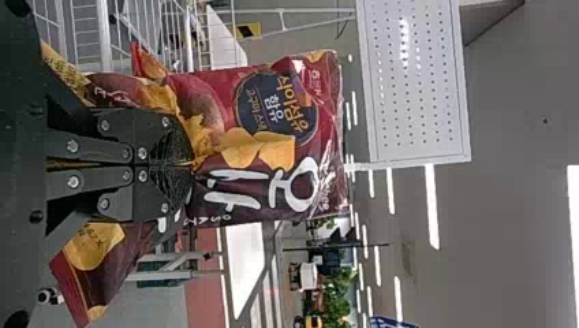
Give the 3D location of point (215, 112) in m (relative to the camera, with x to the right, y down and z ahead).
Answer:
(-0.060, -0.038, 0.224)

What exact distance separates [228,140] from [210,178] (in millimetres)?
31

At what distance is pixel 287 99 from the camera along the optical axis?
234 millimetres

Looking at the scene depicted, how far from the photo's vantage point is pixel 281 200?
0.23 metres

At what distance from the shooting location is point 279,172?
22.3cm

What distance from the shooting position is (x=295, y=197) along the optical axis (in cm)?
22.9

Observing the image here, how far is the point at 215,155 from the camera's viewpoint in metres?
0.21

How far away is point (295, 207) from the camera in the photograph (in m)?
0.23

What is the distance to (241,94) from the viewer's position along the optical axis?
23.1 centimetres

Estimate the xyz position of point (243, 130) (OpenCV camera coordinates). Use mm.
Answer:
(-38, -24, 226)

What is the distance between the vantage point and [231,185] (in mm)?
218

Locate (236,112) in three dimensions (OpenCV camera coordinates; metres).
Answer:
(-0.044, -0.038, 0.228)

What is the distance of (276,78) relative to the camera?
0.24m
